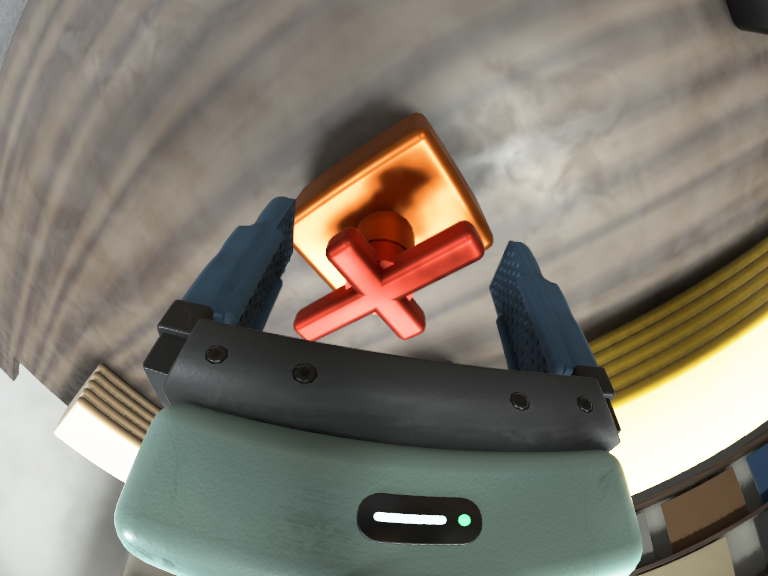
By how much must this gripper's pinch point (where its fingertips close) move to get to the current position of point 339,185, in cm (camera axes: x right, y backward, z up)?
(-2.8, -0.7, 3.0)

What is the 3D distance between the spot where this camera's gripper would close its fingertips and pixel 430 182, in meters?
0.033

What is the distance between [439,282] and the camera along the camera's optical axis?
263mm

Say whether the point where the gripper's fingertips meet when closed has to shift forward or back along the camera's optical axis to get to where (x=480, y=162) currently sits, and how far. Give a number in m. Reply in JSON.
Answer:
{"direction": "forward", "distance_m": 0.052}

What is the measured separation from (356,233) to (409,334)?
0.049 m

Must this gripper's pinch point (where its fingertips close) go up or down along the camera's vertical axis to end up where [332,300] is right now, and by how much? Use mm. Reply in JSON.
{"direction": "down", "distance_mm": 25}

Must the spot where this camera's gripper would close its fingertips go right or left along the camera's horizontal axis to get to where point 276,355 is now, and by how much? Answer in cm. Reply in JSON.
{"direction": "left", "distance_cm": 2.8}

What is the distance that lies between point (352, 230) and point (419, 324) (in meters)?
0.049

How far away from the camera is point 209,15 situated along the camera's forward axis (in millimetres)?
147

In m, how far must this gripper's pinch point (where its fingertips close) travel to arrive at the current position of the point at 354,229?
0.030

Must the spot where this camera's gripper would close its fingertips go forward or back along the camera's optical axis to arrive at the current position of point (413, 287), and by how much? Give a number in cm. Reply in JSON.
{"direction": "back", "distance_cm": 2.1}

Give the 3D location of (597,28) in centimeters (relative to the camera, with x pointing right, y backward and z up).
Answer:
(13.0, -13.9, 15.8)

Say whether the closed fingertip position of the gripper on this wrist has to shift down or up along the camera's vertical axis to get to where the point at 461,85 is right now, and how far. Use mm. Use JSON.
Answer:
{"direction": "up", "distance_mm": 100}

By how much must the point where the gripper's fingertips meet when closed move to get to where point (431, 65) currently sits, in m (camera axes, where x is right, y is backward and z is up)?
(0.021, -0.017, 0.109)

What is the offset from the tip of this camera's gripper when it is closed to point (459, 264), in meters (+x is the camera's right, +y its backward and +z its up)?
(0.021, 0.029, -0.011)

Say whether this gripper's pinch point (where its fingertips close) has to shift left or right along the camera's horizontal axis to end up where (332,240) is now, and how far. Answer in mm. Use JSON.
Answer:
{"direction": "left", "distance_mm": 26}

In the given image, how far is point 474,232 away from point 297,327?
0.279 ft

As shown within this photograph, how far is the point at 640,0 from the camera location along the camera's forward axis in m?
0.119

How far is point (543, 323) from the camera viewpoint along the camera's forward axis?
0.341ft

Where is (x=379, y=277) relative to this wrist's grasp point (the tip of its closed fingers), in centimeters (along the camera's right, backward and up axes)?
(-0.9, 2.2, -1.5)
